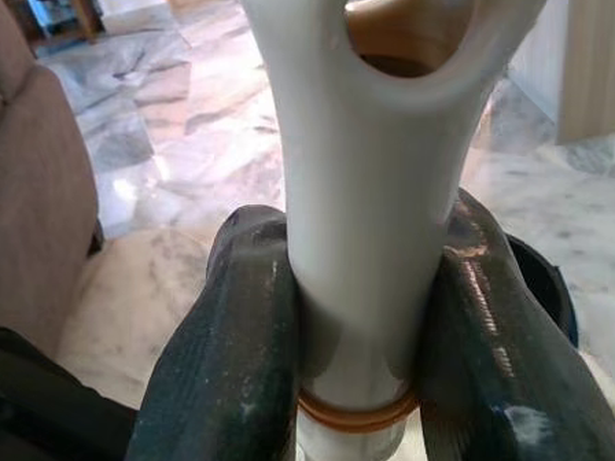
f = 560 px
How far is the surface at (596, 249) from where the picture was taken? I'd estimate 1.073 metres.
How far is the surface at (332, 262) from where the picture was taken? I'd estimate 0.069 metres.
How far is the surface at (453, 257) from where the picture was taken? I'd estimate 0.078 metres.
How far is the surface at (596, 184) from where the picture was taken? I'd estimate 1.210 metres.
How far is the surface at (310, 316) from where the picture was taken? I'd estimate 0.077 metres.
